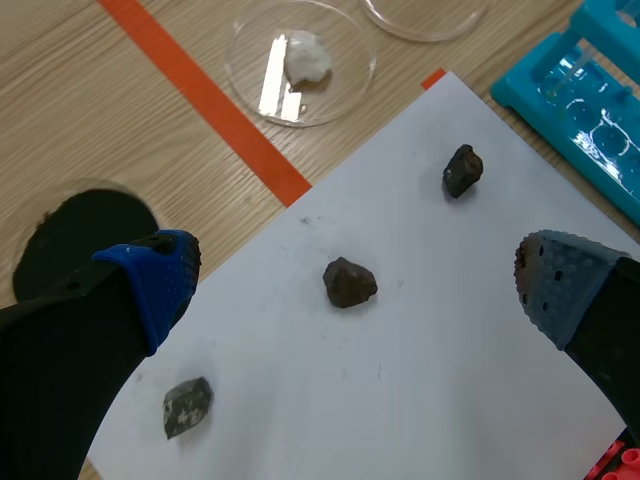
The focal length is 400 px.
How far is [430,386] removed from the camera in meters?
0.206

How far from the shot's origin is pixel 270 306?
21.1cm

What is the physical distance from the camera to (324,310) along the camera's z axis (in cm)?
21.2

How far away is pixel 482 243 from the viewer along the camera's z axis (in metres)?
0.224

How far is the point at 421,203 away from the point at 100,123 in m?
0.195

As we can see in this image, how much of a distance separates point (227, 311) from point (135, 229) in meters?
0.068

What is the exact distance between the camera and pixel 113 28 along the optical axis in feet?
0.809

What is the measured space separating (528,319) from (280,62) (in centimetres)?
21.1

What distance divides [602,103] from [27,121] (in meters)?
0.341

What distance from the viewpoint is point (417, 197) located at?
0.229 m

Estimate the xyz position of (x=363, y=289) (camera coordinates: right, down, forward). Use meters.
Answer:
(0.020, 0.021, 0.200)

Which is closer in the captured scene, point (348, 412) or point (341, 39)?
point (348, 412)

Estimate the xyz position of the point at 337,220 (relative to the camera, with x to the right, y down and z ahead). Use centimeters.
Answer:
(0.8, -1.5, 22.3)

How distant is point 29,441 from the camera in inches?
2.40

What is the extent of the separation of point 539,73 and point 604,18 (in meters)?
0.055

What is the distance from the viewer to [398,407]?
202mm

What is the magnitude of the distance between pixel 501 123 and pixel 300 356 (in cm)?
18.5

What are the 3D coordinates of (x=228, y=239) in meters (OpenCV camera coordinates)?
(-0.053, -0.004, 0.219)

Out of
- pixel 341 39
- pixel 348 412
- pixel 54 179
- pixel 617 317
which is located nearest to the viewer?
pixel 617 317

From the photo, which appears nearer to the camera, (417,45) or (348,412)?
(348,412)

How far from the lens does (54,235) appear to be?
21.4cm

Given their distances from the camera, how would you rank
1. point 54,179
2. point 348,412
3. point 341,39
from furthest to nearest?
point 341,39, point 54,179, point 348,412
